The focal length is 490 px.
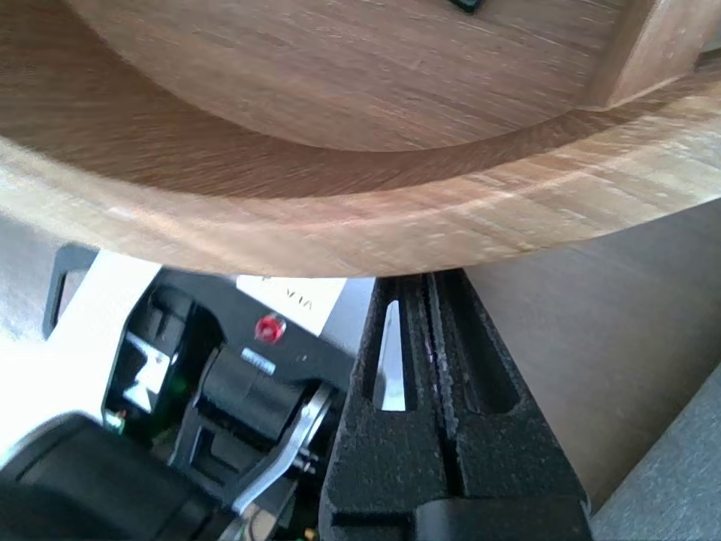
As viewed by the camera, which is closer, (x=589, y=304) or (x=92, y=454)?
(x=92, y=454)

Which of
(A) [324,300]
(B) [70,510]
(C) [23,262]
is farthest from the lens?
(C) [23,262]

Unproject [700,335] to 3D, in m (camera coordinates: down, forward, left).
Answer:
(0.089, 0.647, -0.466)

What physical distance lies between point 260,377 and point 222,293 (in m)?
0.152

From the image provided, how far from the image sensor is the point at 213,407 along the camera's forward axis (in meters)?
0.696

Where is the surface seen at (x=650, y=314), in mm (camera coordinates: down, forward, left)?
(62, 663, -405)

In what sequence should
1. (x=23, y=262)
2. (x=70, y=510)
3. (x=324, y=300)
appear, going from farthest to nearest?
(x=23, y=262)
(x=324, y=300)
(x=70, y=510)

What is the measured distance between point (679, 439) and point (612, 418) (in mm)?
170

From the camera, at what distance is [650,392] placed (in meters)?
0.693

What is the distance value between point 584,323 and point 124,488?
61.1cm

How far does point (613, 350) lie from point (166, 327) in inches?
24.85

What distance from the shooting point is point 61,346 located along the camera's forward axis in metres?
0.679

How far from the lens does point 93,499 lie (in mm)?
355

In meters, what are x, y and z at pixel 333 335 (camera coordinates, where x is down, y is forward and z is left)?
(0.073, 0.546, 0.030)

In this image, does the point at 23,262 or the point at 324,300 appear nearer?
the point at 324,300

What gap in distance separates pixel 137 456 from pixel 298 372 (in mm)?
204

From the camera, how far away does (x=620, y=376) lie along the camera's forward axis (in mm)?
702

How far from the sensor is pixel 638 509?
58.1cm

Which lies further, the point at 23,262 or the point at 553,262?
the point at 23,262

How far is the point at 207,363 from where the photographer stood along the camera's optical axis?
668mm

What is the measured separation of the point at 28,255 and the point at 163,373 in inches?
23.31

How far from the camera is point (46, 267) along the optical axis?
104.9 centimetres

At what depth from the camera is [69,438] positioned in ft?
1.267
